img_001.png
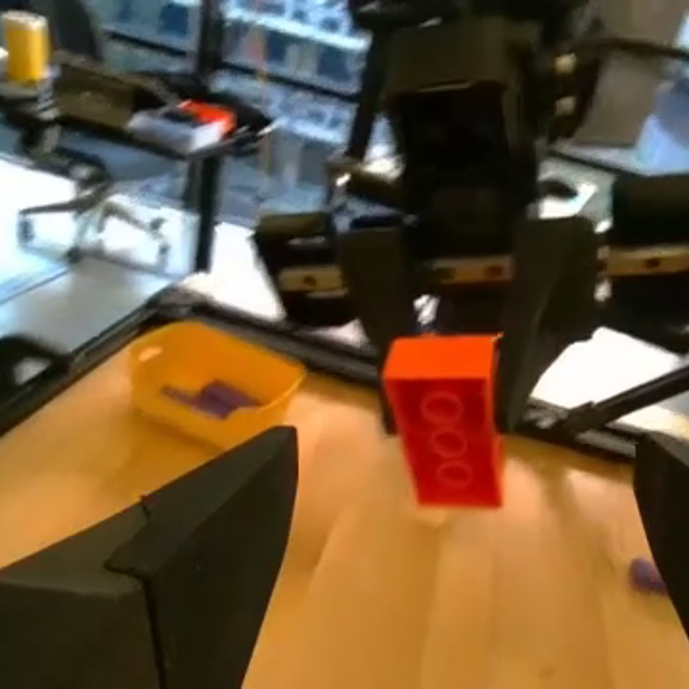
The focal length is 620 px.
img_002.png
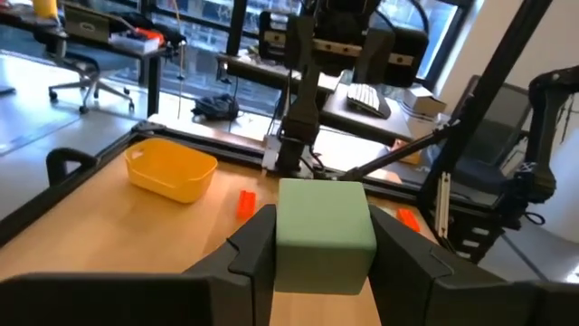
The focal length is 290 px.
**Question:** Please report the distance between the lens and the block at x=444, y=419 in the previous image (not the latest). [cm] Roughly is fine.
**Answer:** 20 cm

